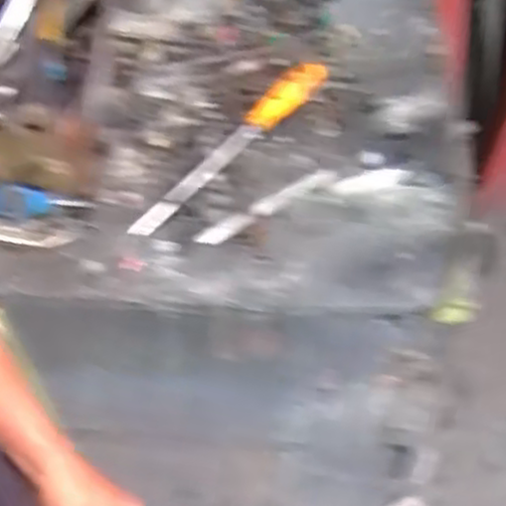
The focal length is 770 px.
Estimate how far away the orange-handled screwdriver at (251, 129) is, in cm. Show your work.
Opposite edges: (128, 230), (323, 63)
True size parallel to the image plane ≈ 28.0 cm
Size in the image = √((323 - 128)² + (230 - 63)²) = 257 px
Distance = focal length × true size / size in the image = 770 × 28.0 / 257 = 83.9 cm
